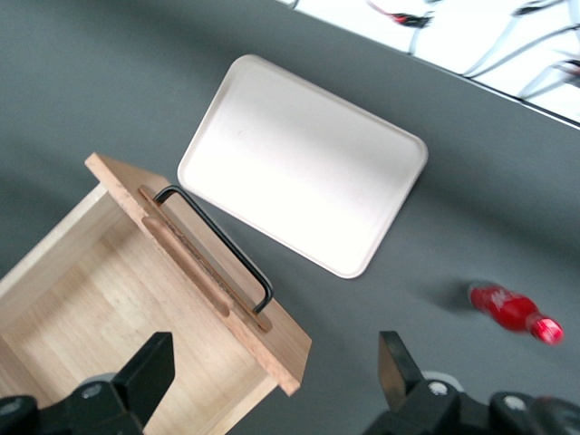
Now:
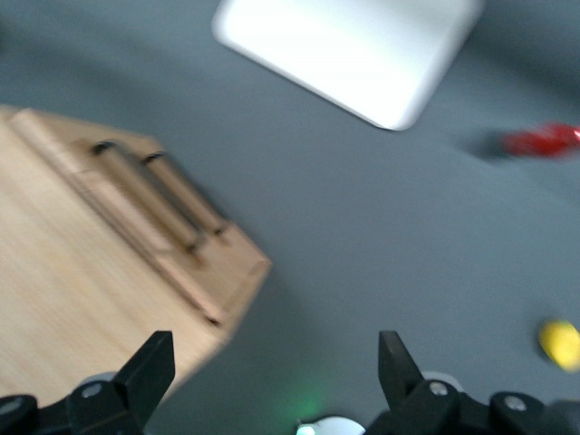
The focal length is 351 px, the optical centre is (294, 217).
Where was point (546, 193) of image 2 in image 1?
[527, 351]
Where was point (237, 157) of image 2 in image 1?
hidden
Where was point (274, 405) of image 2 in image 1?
out of view
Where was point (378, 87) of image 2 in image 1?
[339, 233]
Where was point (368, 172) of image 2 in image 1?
[330, 320]
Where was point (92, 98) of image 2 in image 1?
hidden
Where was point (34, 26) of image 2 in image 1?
[15, 166]
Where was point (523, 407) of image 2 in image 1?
on the gripper
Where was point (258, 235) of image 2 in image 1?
hidden
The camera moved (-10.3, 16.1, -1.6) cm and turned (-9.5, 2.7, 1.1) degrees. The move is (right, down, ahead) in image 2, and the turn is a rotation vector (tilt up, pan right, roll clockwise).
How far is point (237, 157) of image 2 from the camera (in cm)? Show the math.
In image 1: hidden, so can't triangulate
Estimated depth ≈ 66.7 cm
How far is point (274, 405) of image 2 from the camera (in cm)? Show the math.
In image 1: out of view, so can't triangulate
Estimated depth ≈ 73.5 cm
